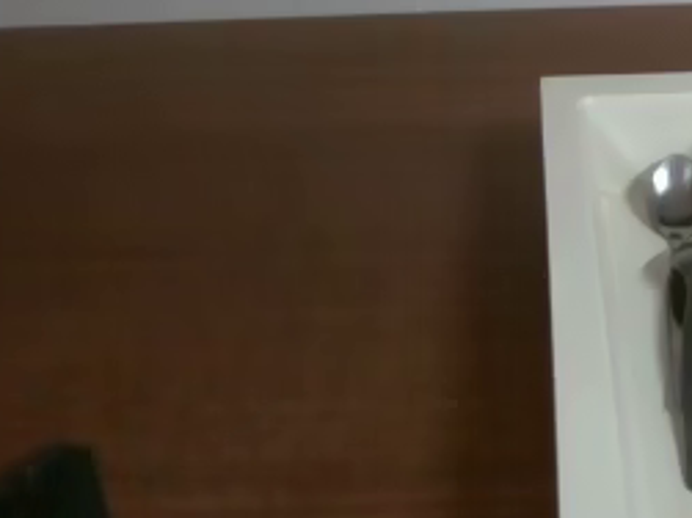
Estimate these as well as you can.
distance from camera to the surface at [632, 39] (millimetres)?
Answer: 538 mm
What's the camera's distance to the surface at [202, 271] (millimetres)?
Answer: 420 mm
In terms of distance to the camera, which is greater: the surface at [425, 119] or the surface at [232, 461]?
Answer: The surface at [425, 119]
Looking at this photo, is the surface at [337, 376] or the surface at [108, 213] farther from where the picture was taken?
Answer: The surface at [108, 213]
